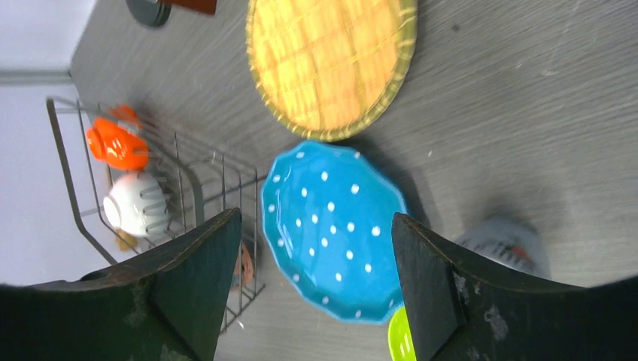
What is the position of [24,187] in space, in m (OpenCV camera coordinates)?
(-0.632, 0.013, 0.686)

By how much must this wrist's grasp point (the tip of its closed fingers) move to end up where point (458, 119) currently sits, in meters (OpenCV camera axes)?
(0.108, -0.065, 0.098)

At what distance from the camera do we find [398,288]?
0.31 metres

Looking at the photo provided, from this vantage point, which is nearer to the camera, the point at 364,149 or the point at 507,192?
the point at 507,192

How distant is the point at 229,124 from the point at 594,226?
380 millimetres

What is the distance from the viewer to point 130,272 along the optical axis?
0.08 metres

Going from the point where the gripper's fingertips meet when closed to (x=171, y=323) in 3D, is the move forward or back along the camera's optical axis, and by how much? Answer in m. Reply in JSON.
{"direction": "back", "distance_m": 0.068}

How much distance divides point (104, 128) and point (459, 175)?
20.30 inches

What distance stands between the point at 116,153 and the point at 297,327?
0.39 meters

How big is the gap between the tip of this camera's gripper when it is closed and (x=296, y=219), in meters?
0.23

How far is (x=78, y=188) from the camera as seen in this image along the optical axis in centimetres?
75.4

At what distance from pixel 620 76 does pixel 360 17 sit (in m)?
0.17

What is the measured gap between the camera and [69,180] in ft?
1.84

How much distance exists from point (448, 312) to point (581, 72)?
0.20 m

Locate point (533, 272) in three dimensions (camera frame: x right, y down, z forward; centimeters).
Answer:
(13.1, 5.6, 20.0)

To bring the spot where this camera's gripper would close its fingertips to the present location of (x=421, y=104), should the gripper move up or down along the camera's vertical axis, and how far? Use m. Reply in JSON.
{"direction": "up", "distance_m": 0.079}

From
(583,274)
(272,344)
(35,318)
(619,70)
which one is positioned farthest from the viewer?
(272,344)

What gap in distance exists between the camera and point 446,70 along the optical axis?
243mm

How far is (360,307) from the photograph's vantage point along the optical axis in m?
0.34

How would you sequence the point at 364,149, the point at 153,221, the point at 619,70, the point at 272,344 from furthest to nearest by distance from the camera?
the point at 153,221
the point at 272,344
the point at 364,149
the point at 619,70

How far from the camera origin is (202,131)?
463mm

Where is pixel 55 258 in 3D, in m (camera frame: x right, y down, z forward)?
(-0.577, 0.167, 0.699)

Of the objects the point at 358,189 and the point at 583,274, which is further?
the point at 358,189

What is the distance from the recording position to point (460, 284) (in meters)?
0.08

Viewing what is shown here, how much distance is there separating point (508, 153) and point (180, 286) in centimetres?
23.1

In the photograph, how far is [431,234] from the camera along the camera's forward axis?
0.368 ft

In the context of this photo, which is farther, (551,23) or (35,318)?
(551,23)
